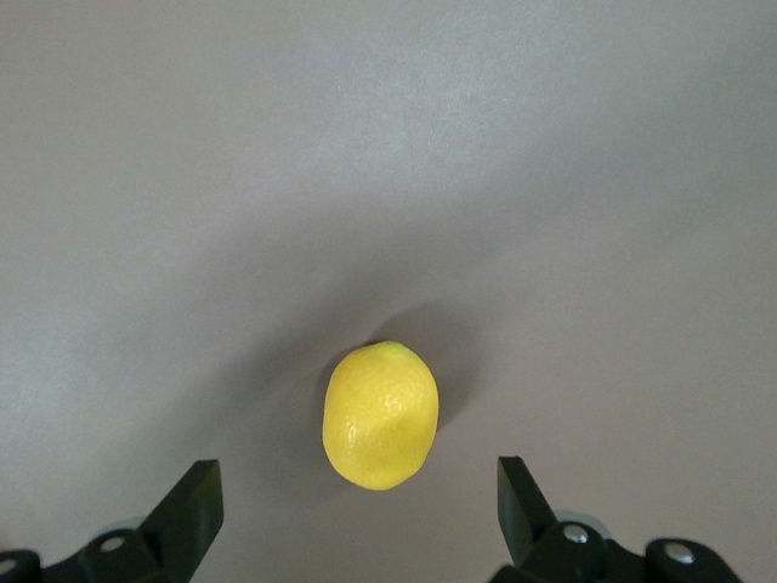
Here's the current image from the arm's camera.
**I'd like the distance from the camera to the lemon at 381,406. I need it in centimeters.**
about 23.7 centimeters

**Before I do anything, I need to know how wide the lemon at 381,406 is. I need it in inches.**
about 2.4 inches

